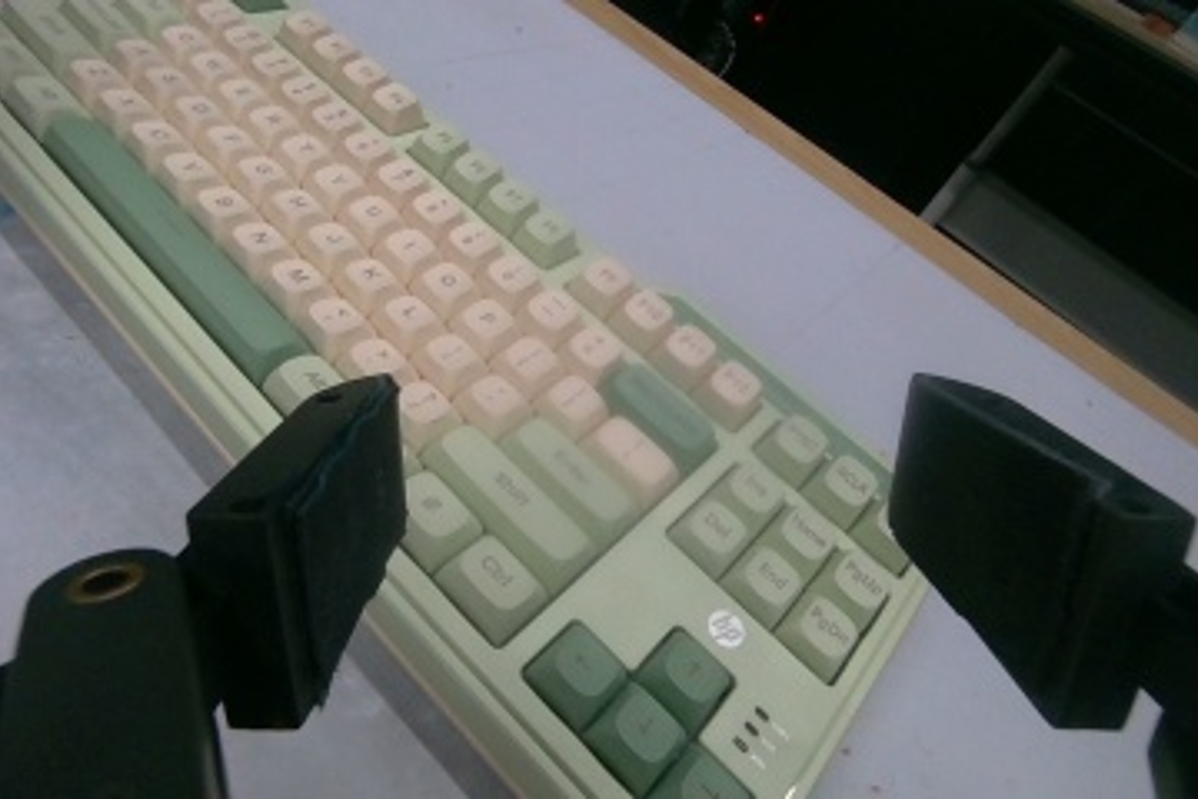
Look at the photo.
Judging by the image, how wide do you think the green space bar at (247,324) is?
Answer: 1.7 cm
open gripper how much for the Ctrl key at (487,580)?
Answer: 2.1 cm
